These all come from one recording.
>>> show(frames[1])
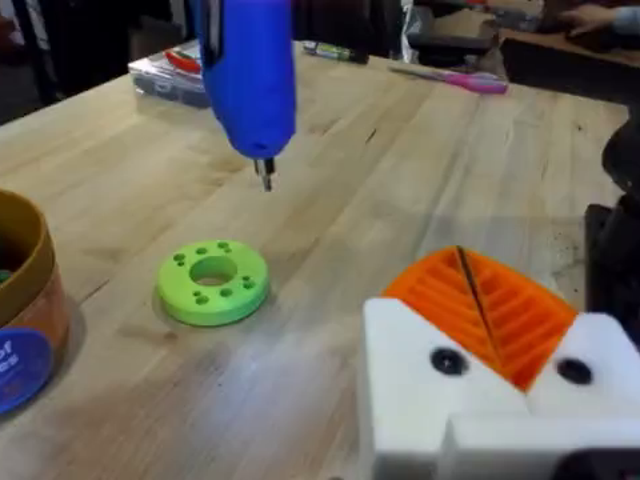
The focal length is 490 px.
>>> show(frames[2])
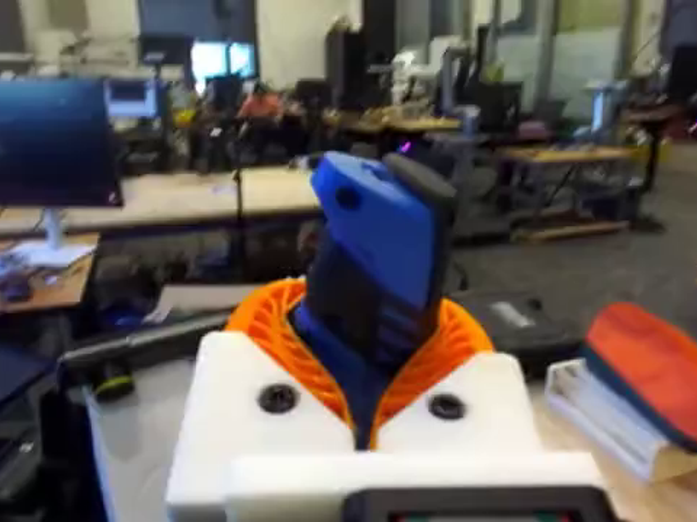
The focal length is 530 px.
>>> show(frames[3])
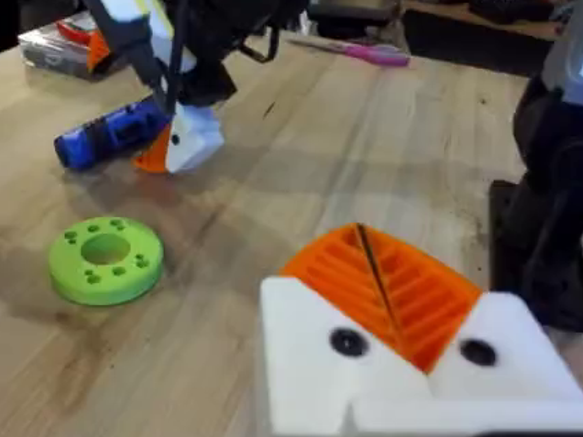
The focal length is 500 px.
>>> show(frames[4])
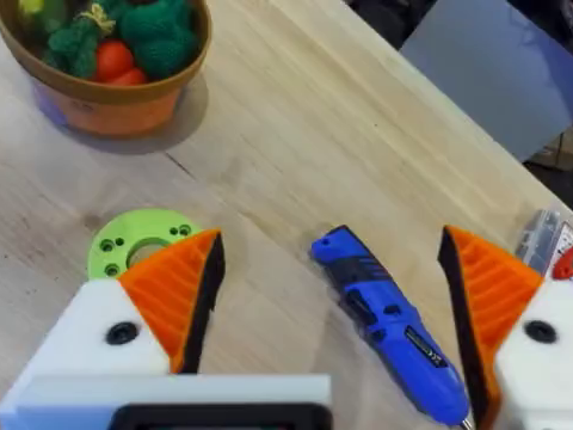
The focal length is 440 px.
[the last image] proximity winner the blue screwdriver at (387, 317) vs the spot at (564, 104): blue screwdriver at (387, 317)
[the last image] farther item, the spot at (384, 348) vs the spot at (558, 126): spot at (558, 126)
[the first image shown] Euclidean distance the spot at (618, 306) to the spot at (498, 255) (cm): 11.2
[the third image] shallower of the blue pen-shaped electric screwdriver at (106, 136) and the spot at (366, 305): spot at (366, 305)
